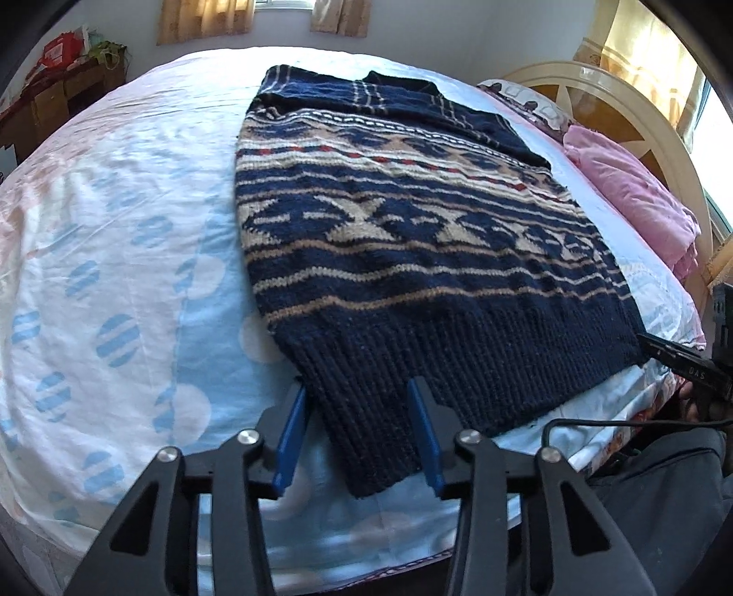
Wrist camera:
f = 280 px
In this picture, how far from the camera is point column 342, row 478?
Roughly 9.5 centimetres

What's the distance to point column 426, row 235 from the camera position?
Roughly 16.0 centimetres

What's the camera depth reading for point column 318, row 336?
Roughly 11.0 centimetres

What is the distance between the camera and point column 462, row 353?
Roughly 12.3 centimetres

